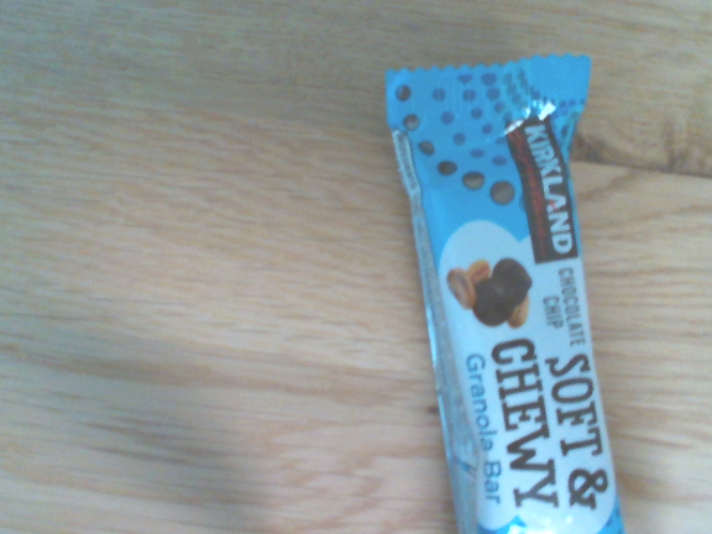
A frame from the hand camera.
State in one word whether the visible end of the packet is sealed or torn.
Sealed

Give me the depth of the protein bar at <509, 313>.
approximately 0.148 m

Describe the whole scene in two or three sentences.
A Kirkland chocolate chip soft and chewy granola bar in a blue and white wrapper lies on a light wooden surface. It is on the right side of the view, with its lower end cut off by the edge of the photo. The rest of the surface is empty.

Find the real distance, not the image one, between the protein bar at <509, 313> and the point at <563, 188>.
approximately 0.027 m

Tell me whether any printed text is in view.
Yes, there is printed text in view.

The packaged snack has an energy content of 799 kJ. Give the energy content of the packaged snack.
799 kJ

